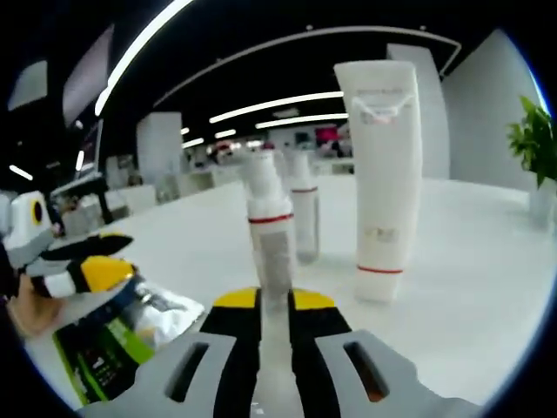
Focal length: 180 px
Of the upright pump bottle at <271, 233> and the spot at pixel <281, 136>, the one nearer the lens is the upright pump bottle at <271, 233>.
In camera coordinates, the spot at pixel <347, 192> has a depth of 53 cm.
Of the pair the spot at pixel <431, 246> and the spot at pixel <184, 83>, the one farther out is the spot at pixel <184, 83>.
The depth of the spot at pixel <177, 305> is 14 cm.
Between the spot at pixel <157, 129> and the spot at pixel <201, 75>, the one more in the foreground is the spot at pixel <201, 75>.
